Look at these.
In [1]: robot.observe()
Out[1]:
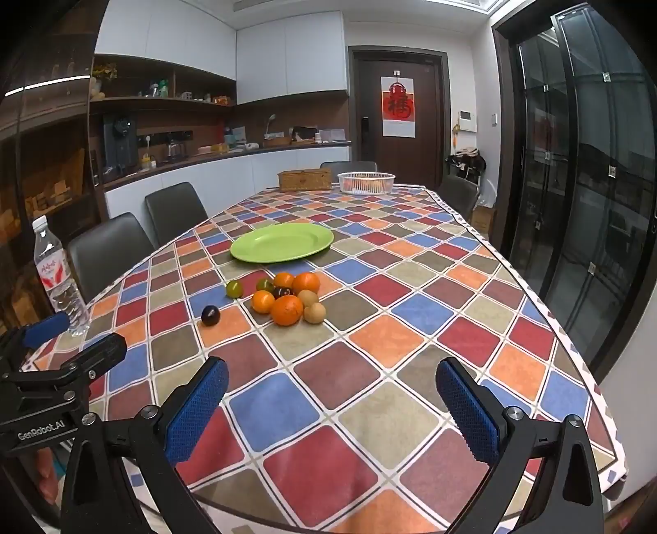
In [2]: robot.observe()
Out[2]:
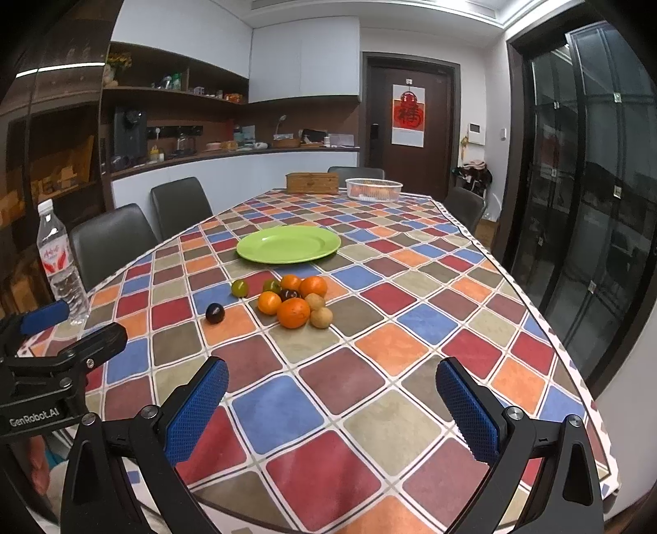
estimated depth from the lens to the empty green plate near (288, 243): 55.0 centimetres
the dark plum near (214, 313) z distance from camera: 30.6 centimetres
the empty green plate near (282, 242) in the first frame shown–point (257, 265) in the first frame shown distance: 10.9 centimetres
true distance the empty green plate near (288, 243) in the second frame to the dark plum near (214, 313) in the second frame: 28.1 centimetres
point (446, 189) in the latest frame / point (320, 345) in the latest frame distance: 257.3 centimetres
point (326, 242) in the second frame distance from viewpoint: 53.8 centimetres
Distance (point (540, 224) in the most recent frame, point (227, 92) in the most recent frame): 292.8 centimetres
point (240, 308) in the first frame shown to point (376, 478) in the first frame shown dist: 28.2 centimetres
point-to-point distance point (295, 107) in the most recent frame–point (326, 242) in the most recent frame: 221.2 centimetres
